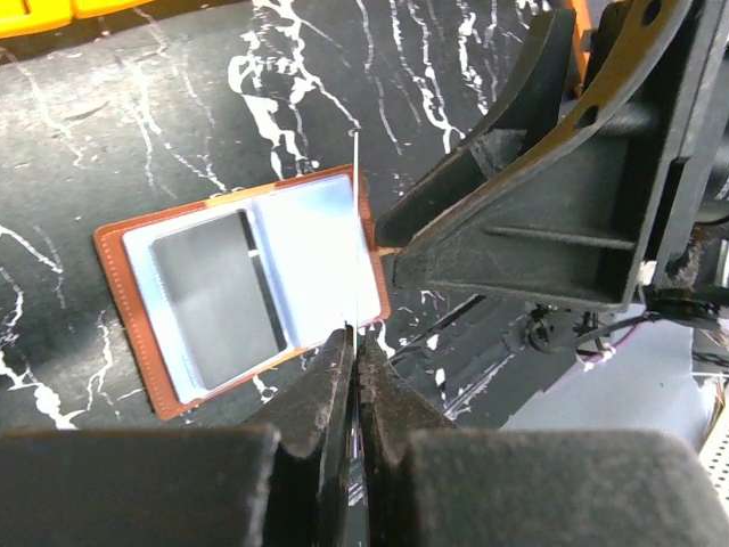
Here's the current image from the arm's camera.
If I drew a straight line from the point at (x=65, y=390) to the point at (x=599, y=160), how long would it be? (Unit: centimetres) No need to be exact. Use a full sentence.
Measured point to point, the point at (x=65, y=390) and the point at (x=599, y=160) are 25 centimetres apart.

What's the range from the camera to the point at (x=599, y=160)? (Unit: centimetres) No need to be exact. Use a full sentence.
The point at (x=599, y=160) lies at roughly 16 centimetres from the camera.

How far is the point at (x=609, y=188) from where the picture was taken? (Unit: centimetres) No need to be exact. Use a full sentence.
The point at (x=609, y=188) sits 17 centimetres from the camera.

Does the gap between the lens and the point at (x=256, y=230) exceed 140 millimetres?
yes

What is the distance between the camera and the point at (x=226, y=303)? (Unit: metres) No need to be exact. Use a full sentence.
The camera is separated from the point at (x=226, y=303) by 0.27 metres.

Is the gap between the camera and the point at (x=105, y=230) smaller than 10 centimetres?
no

